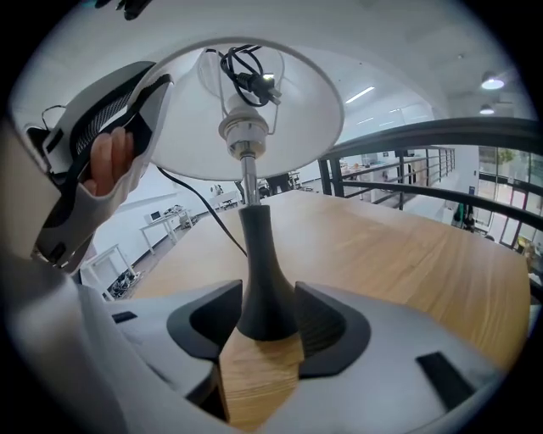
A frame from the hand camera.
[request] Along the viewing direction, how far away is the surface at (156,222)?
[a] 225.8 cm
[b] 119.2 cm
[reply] a
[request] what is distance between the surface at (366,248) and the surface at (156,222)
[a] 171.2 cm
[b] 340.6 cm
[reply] b
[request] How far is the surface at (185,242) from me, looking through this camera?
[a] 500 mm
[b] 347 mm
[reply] a
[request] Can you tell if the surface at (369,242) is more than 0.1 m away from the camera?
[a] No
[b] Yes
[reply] b
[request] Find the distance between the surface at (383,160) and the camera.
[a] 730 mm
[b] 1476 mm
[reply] b
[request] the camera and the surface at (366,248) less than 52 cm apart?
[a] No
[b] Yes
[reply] b
